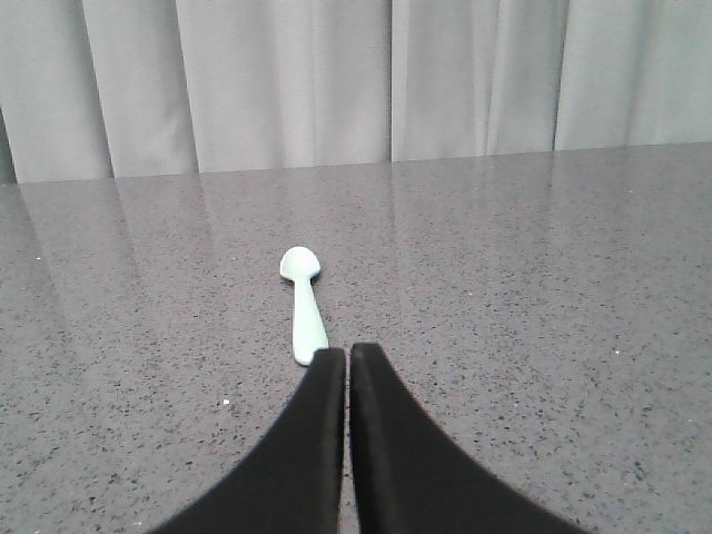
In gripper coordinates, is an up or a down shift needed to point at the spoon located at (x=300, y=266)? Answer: Shift down.
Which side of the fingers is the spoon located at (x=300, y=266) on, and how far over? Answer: My estimate is 28 millimeters to the left.
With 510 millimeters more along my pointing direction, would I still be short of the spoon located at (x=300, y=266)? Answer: nope
